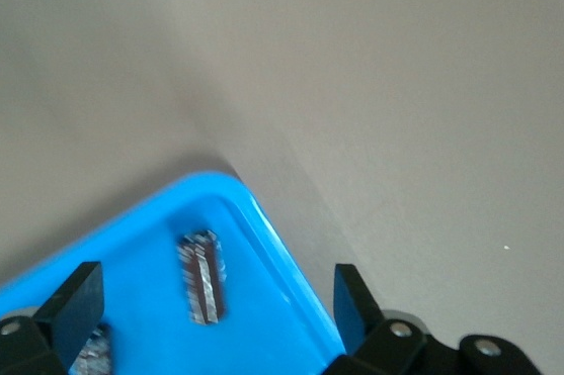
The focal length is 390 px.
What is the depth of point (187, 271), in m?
0.283
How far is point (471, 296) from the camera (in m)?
0.317
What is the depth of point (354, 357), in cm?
8.7
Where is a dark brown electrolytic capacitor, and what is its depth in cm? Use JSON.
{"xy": [197, 248], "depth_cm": 27.5}
